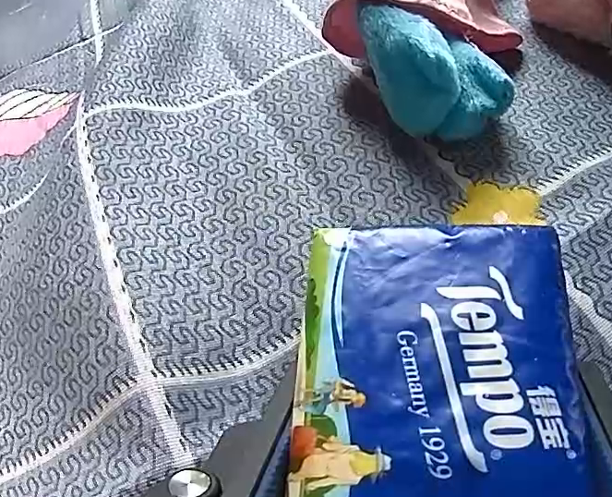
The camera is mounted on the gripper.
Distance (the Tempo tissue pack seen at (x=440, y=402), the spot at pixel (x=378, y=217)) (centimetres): 7.5
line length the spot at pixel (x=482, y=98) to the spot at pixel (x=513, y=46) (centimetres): 5.4
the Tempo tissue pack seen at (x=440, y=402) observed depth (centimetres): 9.0
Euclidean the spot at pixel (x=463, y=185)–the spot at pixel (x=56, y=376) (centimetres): 12.6
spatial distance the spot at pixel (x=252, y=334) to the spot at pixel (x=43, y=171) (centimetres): 11.8
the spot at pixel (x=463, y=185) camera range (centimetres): 15.9
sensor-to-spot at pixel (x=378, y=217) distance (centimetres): 15.7
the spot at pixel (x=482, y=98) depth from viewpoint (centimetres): 15.9
